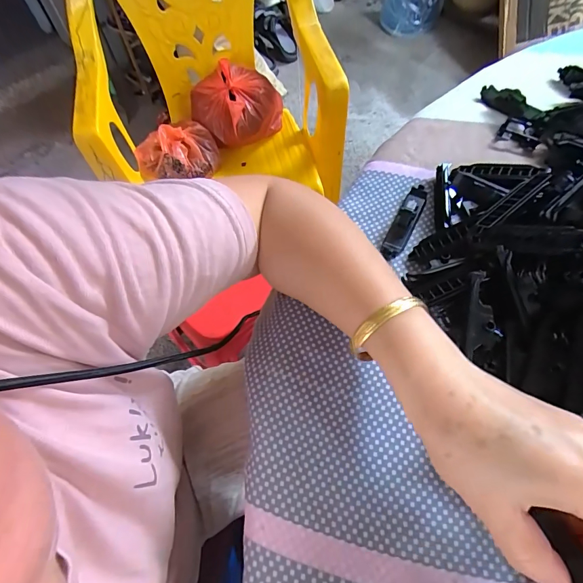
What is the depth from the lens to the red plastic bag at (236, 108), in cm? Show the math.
Opposite edges: (206, 76), (270, 136)
Actual size across the view ≈ 22.0 cm
Size in the image = sqrt((270 - 206)^2 + (136 - 76)^2) = 88 px
Focal length ≈ 380 px
Distance from the camera = focal length * actual size / size in the image = 380 * 22.0 / 88 = 95.0 cm
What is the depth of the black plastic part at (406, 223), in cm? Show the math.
Opposite edges: (423, 185), (386, 260)
Actual size across the view ≈ 7.4 cm
Size in the image = sqrt((423 - 386)^2 + (260 - 185)^2) = 84 px
Distance from the camera = focal length * actual size / size in the image = 380 * 7.4 / 84 = 33.5 cm
